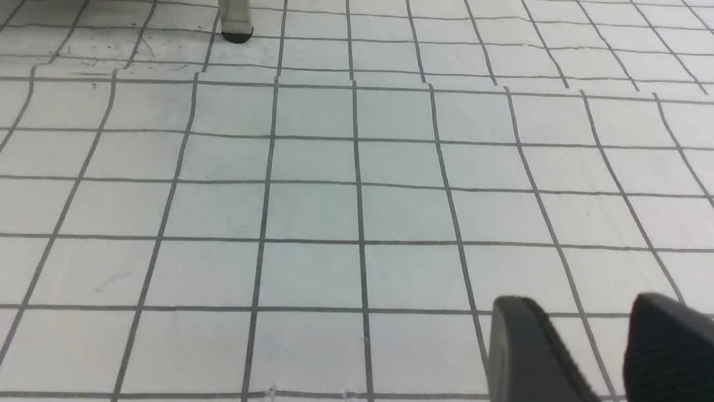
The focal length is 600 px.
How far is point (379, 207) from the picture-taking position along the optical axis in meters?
0.311

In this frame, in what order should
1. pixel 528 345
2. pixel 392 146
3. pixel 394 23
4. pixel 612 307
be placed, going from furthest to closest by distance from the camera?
pixel 394 23 > pixel 392 146 > pixel 612 307 > pixel 528 345

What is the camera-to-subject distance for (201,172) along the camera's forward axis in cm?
31.8

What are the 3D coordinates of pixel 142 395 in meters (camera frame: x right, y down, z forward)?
(-0.082, 0.074, 0.227)

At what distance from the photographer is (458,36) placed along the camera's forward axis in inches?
17.60

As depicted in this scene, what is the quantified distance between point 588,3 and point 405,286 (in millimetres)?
352

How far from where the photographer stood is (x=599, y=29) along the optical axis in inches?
18.61

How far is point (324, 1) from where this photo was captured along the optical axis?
0.468 metres

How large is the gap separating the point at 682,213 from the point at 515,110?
0.113 meters

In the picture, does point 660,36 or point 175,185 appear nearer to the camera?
point 175,185

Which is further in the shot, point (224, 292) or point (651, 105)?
point (651, 105)

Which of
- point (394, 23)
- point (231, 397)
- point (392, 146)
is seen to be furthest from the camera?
point (394, 23)

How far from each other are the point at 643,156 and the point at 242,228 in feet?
0.783

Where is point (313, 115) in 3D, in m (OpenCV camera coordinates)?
(-0.026, -0.052, 0.362)

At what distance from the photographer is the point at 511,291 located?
27.9 centimetres

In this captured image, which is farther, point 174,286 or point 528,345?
point 174,286

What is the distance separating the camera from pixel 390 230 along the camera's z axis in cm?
30.0

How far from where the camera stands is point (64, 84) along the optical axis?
36.2 centimetres

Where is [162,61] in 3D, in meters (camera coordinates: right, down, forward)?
(-0.127, -0.091, 0.390)

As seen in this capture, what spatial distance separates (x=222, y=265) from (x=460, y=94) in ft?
0.657

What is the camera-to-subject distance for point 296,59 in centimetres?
40.5

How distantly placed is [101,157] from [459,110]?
0.698 ft

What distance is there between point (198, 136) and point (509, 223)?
0.582ft
